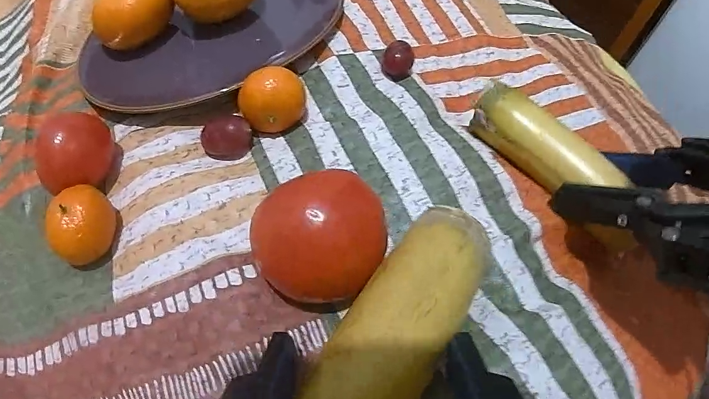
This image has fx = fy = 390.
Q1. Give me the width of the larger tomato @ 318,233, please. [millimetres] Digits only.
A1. 48

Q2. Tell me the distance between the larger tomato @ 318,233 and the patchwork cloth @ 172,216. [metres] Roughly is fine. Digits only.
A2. 0.08

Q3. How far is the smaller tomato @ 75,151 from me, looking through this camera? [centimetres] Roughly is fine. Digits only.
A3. 14

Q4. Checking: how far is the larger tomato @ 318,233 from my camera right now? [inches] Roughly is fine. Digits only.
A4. 5

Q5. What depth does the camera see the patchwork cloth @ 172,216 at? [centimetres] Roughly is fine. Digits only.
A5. 16

